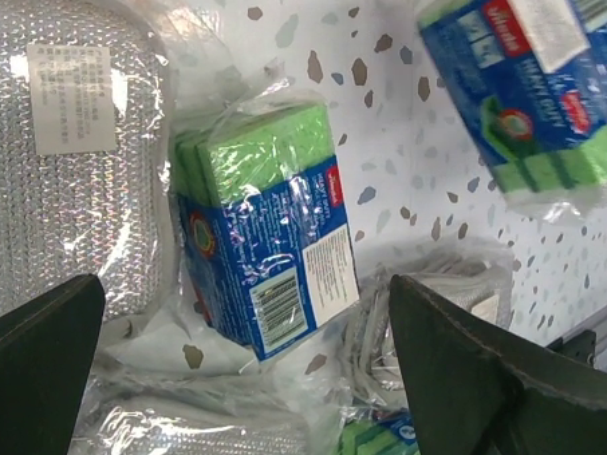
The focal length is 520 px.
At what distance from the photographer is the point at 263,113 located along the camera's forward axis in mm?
254

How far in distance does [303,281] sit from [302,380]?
4.58 inches

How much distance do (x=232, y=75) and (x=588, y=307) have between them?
0.599 metres

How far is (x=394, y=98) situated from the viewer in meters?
0.385

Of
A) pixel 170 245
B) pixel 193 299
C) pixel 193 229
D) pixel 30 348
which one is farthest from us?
pixel 193 299

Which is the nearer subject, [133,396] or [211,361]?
[133,396]

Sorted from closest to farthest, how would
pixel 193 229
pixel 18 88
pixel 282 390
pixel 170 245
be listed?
pixel 18 88
pixel 170 245
pixel 193 229
pixel 282 390

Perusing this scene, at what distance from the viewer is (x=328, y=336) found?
1.221 feet

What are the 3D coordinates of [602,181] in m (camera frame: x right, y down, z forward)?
(0.153, -0.024, 0.275)

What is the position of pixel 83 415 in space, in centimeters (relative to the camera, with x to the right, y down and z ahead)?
(-10.2, 8.7, 23.9)

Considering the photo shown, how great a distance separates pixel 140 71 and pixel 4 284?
9.8 centimetres

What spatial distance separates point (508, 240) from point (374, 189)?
0.208m

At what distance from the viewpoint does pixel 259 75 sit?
0.306m

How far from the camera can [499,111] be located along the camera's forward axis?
0.950 feet

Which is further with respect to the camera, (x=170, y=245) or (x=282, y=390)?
(x=282, y=390)

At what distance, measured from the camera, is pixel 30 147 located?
18.3cm

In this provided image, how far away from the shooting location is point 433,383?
11.3 cm

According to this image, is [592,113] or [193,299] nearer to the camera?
[592,113]

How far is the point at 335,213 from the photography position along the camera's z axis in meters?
0.280

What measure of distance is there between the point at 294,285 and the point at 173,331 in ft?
0.276

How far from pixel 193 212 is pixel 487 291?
0.251 meters

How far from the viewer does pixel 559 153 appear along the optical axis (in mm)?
278

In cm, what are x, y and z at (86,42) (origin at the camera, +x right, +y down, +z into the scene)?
(-8.2, -7.0, 18.9)
